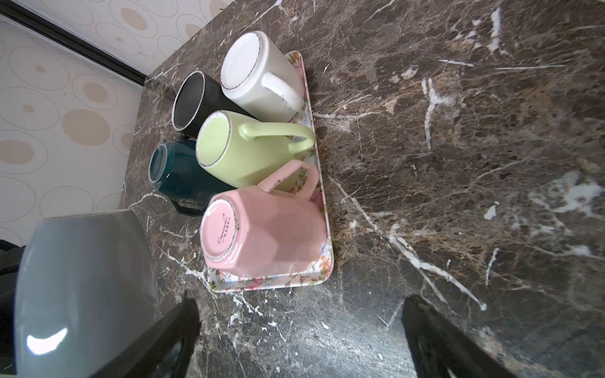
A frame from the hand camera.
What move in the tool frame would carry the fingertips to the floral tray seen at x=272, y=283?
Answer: left: 1.5 inches, down: 4.8 inches and forward: 4.7 inches
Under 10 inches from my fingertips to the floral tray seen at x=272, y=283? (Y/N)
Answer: Y
